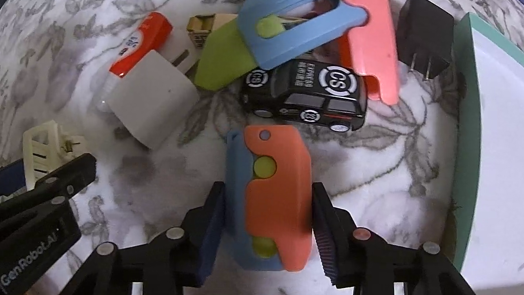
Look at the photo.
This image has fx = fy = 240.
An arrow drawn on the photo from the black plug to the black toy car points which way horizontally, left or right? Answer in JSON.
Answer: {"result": "left"}
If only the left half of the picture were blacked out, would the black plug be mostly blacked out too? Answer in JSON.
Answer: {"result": "no"}
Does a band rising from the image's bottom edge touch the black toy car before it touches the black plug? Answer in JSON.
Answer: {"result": "yes"}
